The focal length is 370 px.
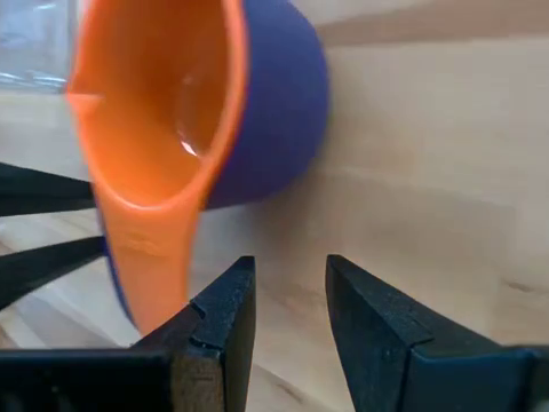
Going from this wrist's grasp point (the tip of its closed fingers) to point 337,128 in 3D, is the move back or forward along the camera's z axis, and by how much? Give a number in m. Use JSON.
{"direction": "forward", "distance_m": 0.025}

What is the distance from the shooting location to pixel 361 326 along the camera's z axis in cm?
8.0

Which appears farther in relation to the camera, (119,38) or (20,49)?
(20,49)

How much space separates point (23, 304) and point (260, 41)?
376mm

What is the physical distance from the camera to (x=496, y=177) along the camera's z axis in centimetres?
10.7

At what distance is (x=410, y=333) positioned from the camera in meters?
0.064

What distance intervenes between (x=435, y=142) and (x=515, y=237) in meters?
0.035

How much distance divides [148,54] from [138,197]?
0.055 metres

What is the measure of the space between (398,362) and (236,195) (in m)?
0.069

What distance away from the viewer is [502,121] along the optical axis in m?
0.105

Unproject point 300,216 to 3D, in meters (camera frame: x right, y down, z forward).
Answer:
(0.010, 0.004, 0.148)

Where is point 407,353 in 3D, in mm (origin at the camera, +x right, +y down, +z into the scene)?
(22, 24, 61)

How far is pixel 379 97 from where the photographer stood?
4.92 inches

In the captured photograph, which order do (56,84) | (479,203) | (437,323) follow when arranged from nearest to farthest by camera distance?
(437,323)
(479,203)
(56,84)

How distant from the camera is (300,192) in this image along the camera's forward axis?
5.78 inches

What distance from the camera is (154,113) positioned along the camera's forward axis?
0.146 meters

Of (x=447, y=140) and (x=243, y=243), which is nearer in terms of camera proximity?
(x=447, y=140)

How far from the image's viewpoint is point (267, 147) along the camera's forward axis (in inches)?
4.25

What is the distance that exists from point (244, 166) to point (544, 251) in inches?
3.32

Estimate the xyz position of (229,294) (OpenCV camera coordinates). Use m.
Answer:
(-0.009, 0.018, 0.077)

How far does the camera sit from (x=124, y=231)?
0.120 m

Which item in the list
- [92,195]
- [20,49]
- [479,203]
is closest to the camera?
[479,203]

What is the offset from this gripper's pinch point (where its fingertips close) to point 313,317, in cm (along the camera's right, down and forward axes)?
(0.9, 2.6, 3.9)

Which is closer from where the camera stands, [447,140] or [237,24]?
[237,24]

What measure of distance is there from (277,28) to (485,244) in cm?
8.6

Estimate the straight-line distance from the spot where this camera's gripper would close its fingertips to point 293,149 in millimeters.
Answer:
38

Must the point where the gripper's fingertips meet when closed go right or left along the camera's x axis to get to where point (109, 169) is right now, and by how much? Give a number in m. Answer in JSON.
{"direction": "left", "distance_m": 0.063}
